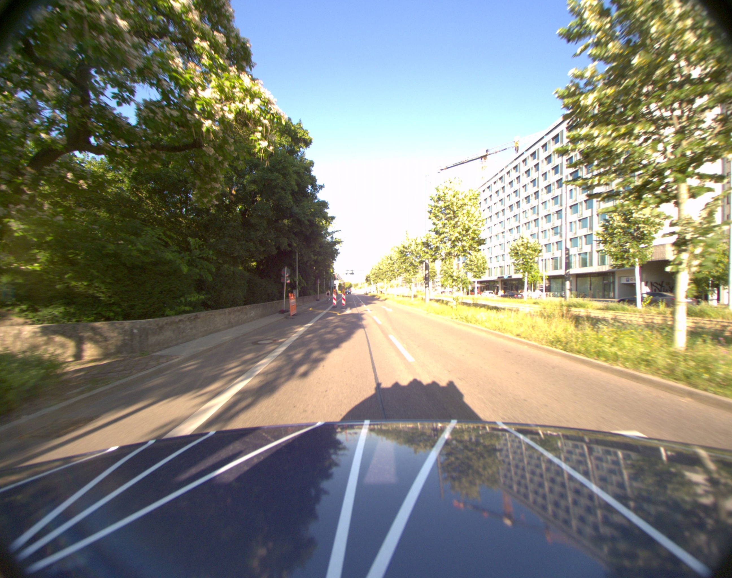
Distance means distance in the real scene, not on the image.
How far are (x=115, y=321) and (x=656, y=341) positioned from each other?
40.3ft

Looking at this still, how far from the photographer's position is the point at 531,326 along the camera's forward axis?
8.15 metres

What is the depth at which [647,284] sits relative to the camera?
3361 cm

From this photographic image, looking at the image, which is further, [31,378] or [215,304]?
[215,304]

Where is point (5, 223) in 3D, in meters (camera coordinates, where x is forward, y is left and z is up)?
(6.56, 9.24, 1.75)

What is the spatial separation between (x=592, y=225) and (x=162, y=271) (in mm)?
53515

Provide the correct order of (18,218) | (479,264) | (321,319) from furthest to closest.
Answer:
(479,264), (321,319), (18,218)

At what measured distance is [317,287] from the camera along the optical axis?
39.8m

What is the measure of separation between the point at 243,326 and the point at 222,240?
621 centimetres

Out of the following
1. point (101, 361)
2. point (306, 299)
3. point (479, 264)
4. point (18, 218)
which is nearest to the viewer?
point (101, 361)

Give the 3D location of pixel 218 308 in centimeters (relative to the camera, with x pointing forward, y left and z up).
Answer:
(1241, 720, -82)

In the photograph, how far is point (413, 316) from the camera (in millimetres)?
14769

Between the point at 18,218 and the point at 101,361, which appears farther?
the point at 18,218

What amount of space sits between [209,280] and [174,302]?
254 centimetres

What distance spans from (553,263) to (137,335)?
193ft

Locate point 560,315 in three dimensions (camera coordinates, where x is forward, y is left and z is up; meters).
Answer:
(10.89, -8.17, -1.01)

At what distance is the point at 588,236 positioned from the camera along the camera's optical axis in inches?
1639

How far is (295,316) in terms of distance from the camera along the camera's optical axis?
16100 millimetres

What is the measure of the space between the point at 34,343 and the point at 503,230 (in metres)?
73.2

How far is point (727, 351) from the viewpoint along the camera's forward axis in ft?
16.6

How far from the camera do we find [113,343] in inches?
221

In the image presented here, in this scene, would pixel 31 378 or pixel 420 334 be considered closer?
pixel 31 378

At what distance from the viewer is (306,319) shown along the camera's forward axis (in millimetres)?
14987
